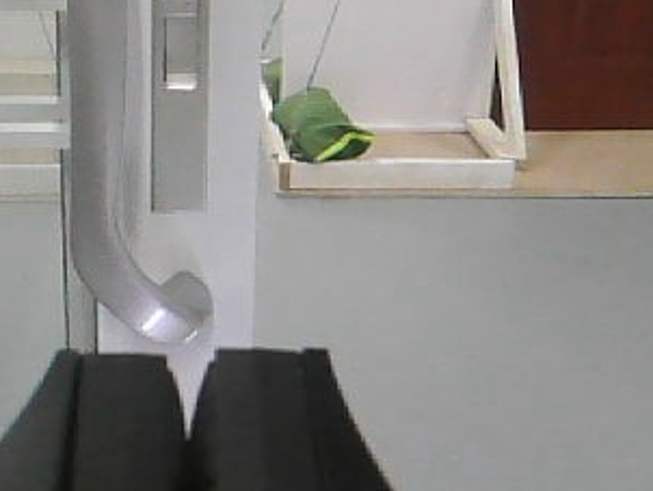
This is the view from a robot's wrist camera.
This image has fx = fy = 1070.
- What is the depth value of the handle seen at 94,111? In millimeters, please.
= 434
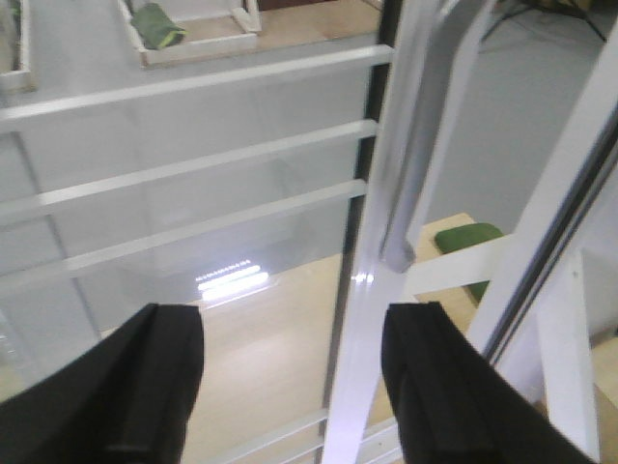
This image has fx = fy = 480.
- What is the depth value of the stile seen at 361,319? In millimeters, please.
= 632
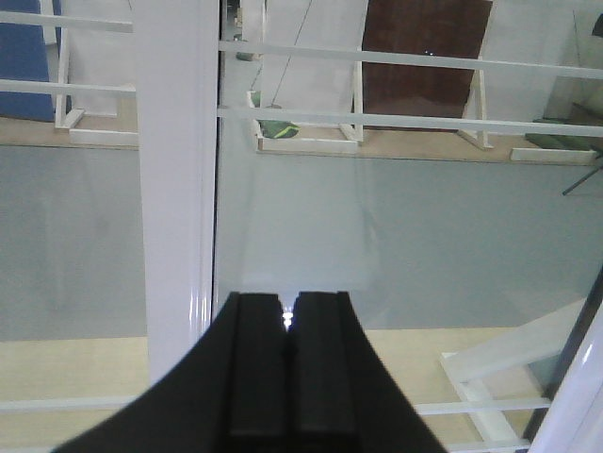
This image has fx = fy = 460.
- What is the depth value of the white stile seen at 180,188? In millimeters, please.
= 505
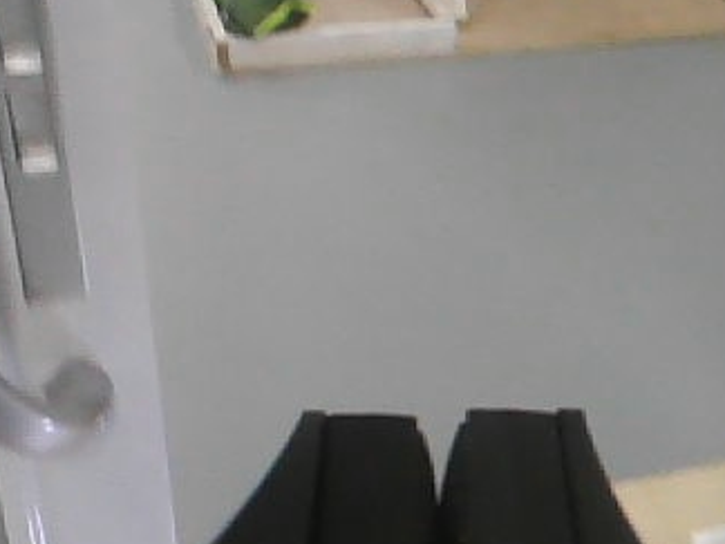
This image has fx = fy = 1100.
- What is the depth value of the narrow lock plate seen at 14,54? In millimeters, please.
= 440
